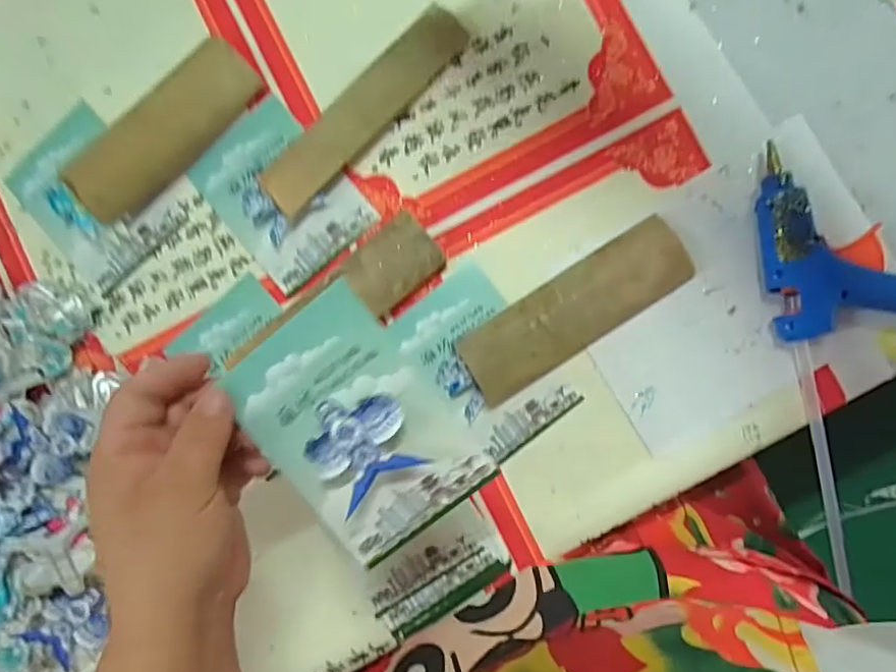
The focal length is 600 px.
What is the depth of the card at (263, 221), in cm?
42.8
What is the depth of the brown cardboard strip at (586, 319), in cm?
39.6
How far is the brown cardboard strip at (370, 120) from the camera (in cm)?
41.6
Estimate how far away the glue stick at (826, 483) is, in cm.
39.4
